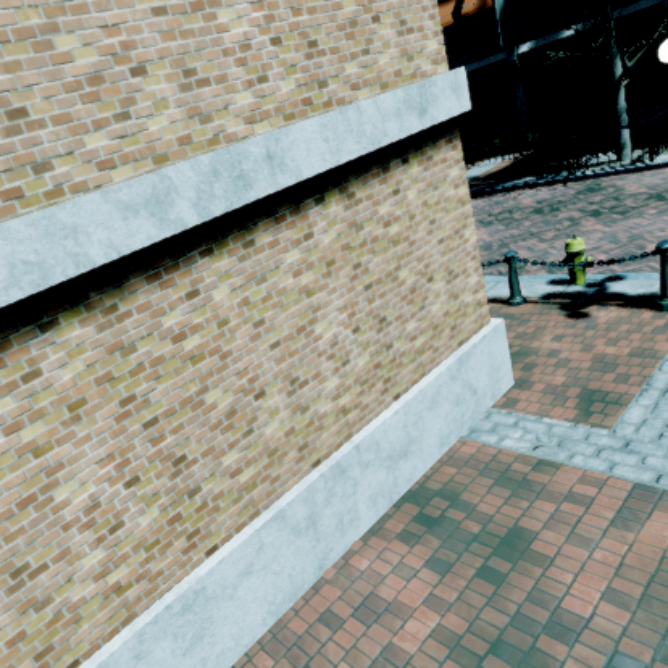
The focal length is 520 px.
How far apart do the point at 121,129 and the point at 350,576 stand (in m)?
3.83

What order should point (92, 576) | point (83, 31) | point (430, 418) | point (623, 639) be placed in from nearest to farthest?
point (83, 31), point (92, 576), point (623, 639), point (430, 418)

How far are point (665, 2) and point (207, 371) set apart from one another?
68.4ft

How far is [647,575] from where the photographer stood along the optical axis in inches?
150

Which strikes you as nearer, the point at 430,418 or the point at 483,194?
the point at 430,418

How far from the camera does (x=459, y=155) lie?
5.54m

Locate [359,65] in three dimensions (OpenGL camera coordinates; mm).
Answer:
(172, 2187, -4447)

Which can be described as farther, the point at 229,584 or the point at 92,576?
the point at 229,584

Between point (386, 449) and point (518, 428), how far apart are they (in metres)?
1.62

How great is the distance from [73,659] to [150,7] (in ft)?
13.5

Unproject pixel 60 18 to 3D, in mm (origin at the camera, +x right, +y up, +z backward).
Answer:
(-1516, 1732, -2793)

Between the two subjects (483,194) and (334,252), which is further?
(483,194)

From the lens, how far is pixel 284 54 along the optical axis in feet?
12.8

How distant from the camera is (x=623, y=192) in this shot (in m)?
13.3

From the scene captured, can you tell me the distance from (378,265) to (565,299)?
15.5 ft

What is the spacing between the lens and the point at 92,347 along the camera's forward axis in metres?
3.00

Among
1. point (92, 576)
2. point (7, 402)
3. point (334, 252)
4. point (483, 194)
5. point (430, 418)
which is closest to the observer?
point (7, 402)

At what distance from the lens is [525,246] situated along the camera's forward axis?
1170cm

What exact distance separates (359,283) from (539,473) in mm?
2451

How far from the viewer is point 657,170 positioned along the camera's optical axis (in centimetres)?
1429

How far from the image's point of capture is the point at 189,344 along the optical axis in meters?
3.48

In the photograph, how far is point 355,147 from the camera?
14.2 feet

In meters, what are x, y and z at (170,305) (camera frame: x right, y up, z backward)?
(-1.10, 0.18, -3.36)
